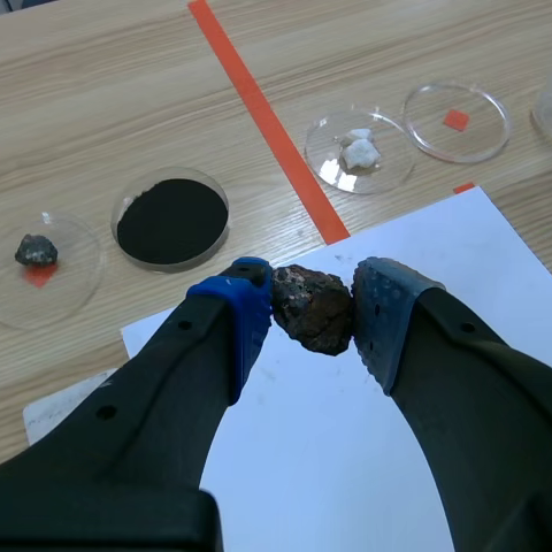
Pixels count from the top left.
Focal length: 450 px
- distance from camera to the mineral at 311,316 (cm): 14.2
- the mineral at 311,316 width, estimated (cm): 2.5
